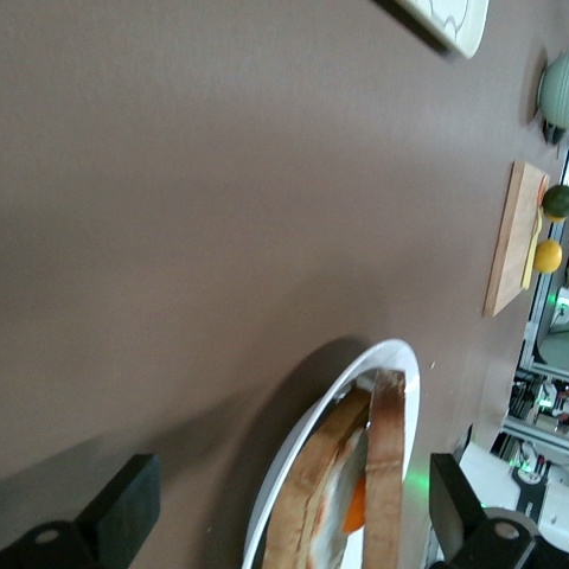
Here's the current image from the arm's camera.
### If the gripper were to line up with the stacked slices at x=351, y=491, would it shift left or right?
right

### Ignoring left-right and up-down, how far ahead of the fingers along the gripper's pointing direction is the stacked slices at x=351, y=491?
0.096 m

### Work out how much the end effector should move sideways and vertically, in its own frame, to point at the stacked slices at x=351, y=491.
right by 0.026 m; down by 0.063 m

